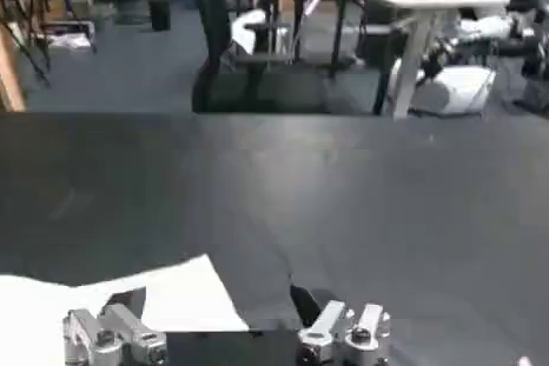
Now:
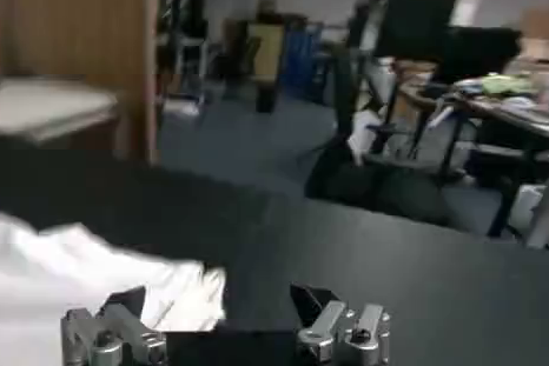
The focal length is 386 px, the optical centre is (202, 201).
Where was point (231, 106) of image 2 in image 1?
[124, 28]
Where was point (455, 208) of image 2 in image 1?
[352, 94]
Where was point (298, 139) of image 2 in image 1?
[197, 52]
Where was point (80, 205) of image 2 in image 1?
out of view
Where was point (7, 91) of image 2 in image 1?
out of view
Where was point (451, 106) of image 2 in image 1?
out of view
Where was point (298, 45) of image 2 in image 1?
out of view
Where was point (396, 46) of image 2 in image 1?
out of view
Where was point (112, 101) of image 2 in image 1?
out of view
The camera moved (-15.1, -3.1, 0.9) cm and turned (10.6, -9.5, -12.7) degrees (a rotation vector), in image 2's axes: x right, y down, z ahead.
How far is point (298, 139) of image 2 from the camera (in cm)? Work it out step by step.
Match in image 1: (197, 52)
Lens distortion: small
Without the rotation = (197, 52) rotated by (-10.6, 9.5, 12.7) degrees = (284, 137)
Disparity in x = 284 − 298 = -14 px
Pixels from centre = 284 − 202 = 82 px
Depth = (focal length × move right − pixels from centre × move ahead) ÷ disparity = (386 × (-15.1) − 82 × 0.9) ÷ (-14) = (-5828.6 − 73.8) ÷ (-14) = -5902.4 ÷ (-14) = 421.6 cm
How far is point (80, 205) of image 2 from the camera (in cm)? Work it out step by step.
Match in image 1: out of view, so can't triangulate
Depth ≈ 46.0 cm
